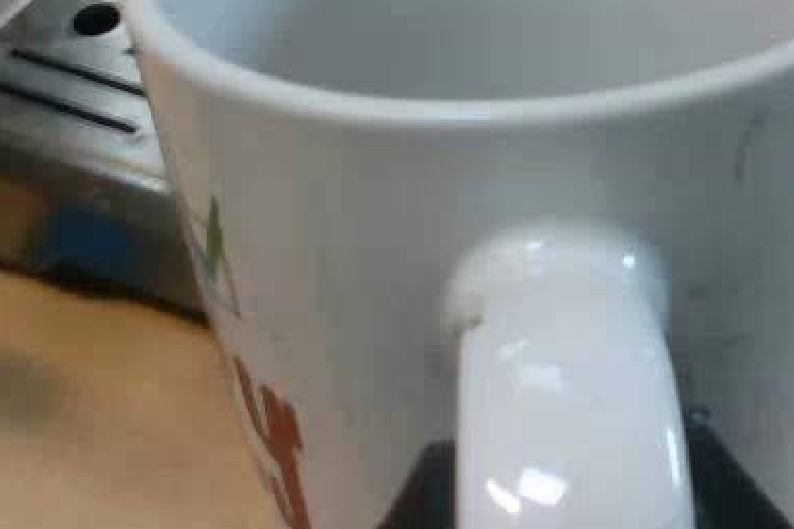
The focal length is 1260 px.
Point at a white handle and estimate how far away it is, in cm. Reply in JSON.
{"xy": [575, 501], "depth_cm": 8.5}
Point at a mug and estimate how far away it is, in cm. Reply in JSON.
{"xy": [530, 79], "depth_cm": 17.7}
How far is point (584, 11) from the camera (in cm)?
17.1
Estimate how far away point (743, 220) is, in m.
0.12
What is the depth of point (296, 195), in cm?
10.8
